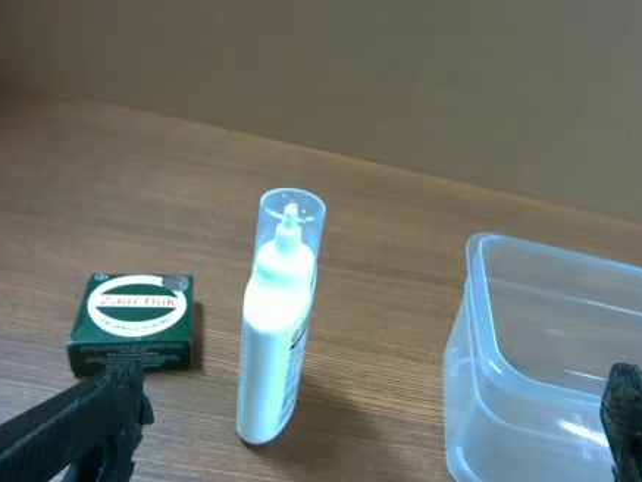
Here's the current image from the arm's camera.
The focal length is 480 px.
dist the container at x=567, y=313 to the bottle at x=279, y=290 (millimeters)	213
the bottle measured width (millimeters)	29
farthest of the container at x=567, y=313 and the bottle	container
